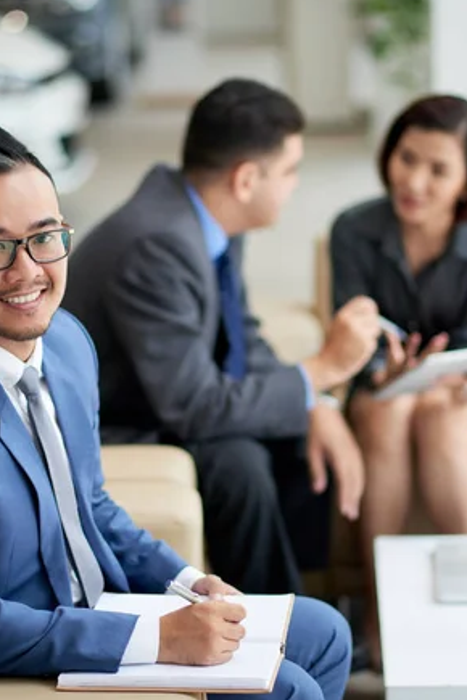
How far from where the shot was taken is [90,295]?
10.8 ft

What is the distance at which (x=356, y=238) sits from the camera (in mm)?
3738

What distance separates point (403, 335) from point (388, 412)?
0.34 meters

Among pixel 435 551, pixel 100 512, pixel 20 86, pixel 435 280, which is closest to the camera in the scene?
pixel 100 512

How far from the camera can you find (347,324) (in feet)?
11.0

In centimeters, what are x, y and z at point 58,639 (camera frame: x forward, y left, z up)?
(216, 23, -38)

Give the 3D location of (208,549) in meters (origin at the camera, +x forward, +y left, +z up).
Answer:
(3.30, 0.05, -0.40)

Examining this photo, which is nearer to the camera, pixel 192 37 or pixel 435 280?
pixel 435 280

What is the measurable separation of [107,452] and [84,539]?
2.79 feet

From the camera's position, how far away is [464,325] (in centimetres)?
369

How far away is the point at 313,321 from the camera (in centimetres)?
437

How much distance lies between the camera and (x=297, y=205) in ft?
25.9

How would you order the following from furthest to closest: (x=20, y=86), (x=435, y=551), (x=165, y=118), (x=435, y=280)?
(x=165, y=118)
(x=20, y=86)
(x=435, y=280)
(x=435, y=551)

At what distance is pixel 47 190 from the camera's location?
2.22m

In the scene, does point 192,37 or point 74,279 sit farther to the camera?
point 192,37

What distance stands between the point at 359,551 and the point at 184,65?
9.99 meters

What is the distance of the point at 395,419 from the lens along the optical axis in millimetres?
3440

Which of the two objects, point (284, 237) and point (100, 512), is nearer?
point (100, 512)

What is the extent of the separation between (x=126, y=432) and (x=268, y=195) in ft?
1.85

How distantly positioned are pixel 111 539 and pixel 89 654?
1.25 ft

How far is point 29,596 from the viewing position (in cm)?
227

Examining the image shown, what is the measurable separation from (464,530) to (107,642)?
4.45ft

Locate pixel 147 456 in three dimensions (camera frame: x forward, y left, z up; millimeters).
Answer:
(3187, 166, -204)
